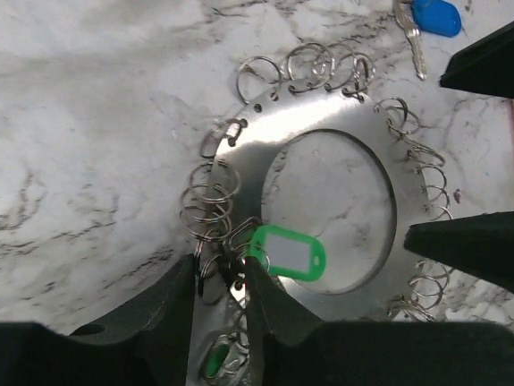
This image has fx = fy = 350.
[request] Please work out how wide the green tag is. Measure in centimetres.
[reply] 2.3 cm
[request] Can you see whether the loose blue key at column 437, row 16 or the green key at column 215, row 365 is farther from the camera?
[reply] the loose blue key
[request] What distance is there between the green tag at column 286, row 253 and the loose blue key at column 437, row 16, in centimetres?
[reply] 19.3 cm
